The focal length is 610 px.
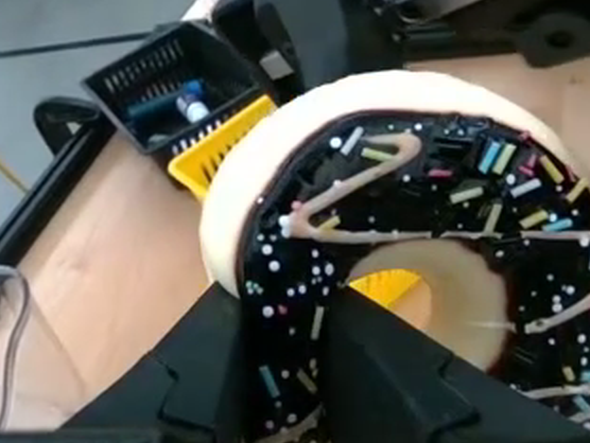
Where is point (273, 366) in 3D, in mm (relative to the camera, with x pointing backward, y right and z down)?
(-98, -4, 23)

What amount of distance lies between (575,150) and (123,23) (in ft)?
9.863

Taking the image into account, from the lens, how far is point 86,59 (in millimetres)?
2841

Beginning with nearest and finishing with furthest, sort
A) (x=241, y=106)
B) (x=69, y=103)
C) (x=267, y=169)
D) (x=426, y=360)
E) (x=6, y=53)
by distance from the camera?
(x=426, y=360), (x=267, y=169), (x=241, y=106), (x=69, y=103), (x=6, y=53)

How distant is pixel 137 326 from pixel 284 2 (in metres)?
0.242

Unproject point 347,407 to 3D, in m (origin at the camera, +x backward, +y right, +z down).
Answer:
(-0.087, 0.007, 0.026)

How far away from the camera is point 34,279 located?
41.0cm

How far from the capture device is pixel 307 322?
9.8 centimetres

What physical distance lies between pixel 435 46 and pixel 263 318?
411mm

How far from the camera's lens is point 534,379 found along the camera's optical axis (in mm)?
114

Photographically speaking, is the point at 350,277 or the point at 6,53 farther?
the point at 6,53

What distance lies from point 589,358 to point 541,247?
2.2 centimetres

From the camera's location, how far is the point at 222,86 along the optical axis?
19.56 inches

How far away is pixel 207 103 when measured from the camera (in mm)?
499

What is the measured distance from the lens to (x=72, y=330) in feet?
1.208

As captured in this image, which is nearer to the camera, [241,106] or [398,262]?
[398,262]

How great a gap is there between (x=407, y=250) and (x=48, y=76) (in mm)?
3035

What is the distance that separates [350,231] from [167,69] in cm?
45.9

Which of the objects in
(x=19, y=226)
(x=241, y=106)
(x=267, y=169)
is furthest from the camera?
(x=19, y=226)

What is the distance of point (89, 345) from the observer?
0.356 meters

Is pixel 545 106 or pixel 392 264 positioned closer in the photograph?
pixel 392 264

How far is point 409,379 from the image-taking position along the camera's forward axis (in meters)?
0.072

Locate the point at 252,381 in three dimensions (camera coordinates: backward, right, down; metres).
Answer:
(-0.097, -0.007, 0.025)
